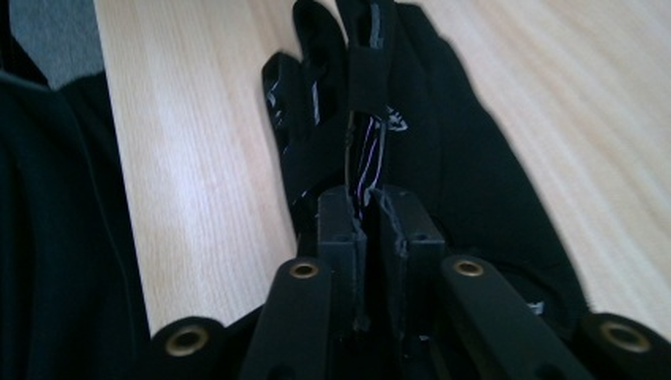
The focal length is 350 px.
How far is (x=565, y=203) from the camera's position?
16.2cm

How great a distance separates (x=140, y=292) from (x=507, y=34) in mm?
233

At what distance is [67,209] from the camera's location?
166mm

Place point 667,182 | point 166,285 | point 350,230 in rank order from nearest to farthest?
point 350,230, point 166,285, point 667,182

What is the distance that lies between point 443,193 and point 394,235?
0.245ft

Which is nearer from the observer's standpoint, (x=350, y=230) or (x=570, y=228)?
(x=350, y=230)

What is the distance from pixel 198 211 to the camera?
0.155m

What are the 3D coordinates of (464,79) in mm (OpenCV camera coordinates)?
(69, -58, 182)

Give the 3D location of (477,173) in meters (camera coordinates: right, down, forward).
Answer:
(0.063, -0.007, 0.153)

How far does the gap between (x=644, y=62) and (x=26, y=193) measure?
334mm

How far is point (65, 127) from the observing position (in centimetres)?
18.2

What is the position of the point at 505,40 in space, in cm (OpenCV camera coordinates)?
(9.7, -8.5, 19.4)

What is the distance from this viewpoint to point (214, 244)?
15.0cm

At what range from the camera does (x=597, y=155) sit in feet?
0.563

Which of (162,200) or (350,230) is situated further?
(162,200)

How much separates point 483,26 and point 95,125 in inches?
8.75

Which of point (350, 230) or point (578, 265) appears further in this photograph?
point (578, 265)

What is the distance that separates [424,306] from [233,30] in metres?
0.179

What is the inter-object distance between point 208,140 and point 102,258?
0.073 m

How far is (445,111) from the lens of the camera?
6.77 inches

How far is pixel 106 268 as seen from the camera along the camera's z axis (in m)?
0.157

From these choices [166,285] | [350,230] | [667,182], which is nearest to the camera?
[350,230]

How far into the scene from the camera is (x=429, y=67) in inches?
7.10
